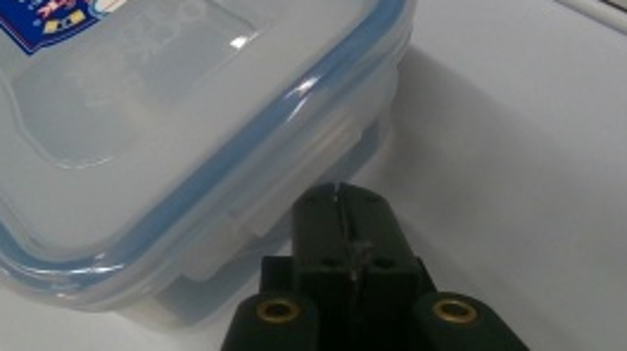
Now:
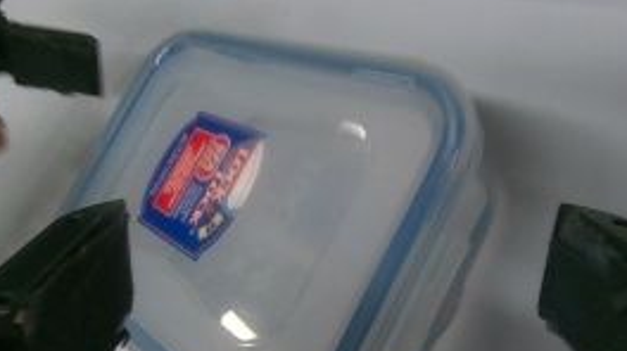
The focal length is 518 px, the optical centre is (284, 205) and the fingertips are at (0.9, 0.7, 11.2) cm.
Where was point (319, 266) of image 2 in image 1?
[185, 98]
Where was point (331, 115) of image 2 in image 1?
out of view
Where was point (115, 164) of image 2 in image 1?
out of view
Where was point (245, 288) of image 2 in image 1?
[82, 99]
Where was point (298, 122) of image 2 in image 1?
out of view
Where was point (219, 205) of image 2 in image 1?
[85, 2]
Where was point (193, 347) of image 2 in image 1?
out of view
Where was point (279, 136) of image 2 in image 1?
out of view
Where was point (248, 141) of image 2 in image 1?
out of view
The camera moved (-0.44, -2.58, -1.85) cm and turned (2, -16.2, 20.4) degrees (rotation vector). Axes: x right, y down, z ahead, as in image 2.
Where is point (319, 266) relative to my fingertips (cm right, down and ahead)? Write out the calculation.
In image 1: (185, 98)
Lens distortion: small
Corrected for the turn = (185, 98) rotated by (-2, 16.2, -20.4) degrees = (303, 133)
Disparity in y = 133 − 266 = -133 px
Pixels from centre = 133 − 205 = -72 px
Depth = (focal length × move down − pixels from centre × move ahead) ÷ disparity = (518 × (-2.58) − (-72) × (-1.85)) ÷ (-133) = (-1336.44 − 133.2) ÷ (-133) = -1469.64 ÷ (-133) = 11.0 cm
Right of the camera = (x − centre x) × depth ÷ focal length = (319 − 284) × 11.0 ÷ 518 = 0.7 cm
Down from the camera = (y − centre y) × depth ÷ focal length = (266 − 205) × 11.0 ÷ 518 = 1.3 cm
Offset = (right, down, depth) − fingertips = (0.7, 1.3, 11.0) − (0.9, 0.7, 11.2) = (-0.2, 0.6, -0.2) cm
Is that point where the fingertips would close? yes
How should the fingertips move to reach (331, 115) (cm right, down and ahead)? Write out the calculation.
In image 1: out of view, so can't triangulate
Depth ≈ 12.3 cm
Right of the camera = (x − centre x) × depth ÷ focal length = (331 − 284) × 12.3 ÷ 518 = 1.1 cm
Down from the camera = (y − centre y) × depth ÷ focal length = (115 − 205) × 12.3 ÷ 518 = -2.1 cm
Offset = (right, down, depth) − fingertips = (1.1, -2.1, 12.3) − (0.9, 0.7, 11.2) = (0.2, -2.8, 1.1) cm
Is that point where the fingertips would close? no
